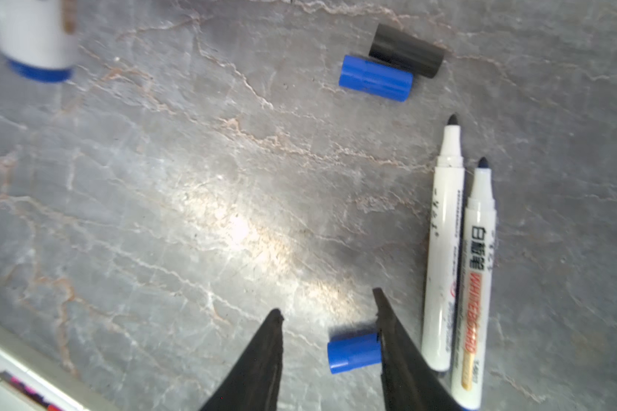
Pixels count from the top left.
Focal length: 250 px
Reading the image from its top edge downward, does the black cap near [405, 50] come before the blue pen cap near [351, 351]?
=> Yes
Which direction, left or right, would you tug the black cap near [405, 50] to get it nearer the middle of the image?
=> Left
